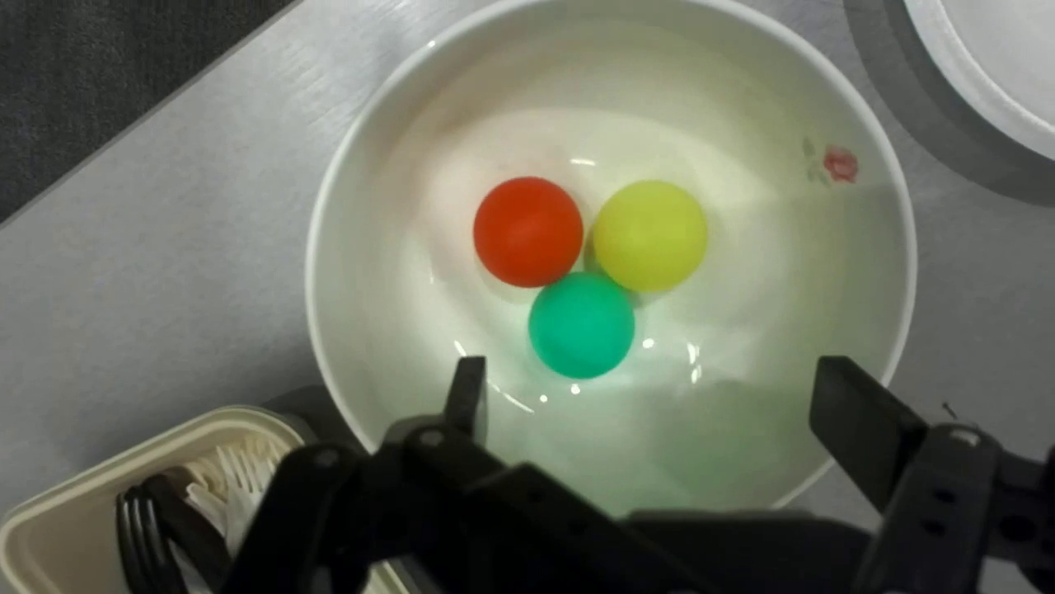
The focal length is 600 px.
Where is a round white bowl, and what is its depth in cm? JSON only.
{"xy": [832, 288], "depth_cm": 19.8}
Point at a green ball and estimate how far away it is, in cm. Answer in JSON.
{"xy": [581, 325], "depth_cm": 21.6}
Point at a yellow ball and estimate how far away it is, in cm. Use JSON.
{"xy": [650, 236], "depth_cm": 20.9}
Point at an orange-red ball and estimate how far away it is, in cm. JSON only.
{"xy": [528, 231], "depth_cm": 20.9}
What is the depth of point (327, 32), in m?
0.234
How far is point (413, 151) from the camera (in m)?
0.201
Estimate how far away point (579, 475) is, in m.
0.233
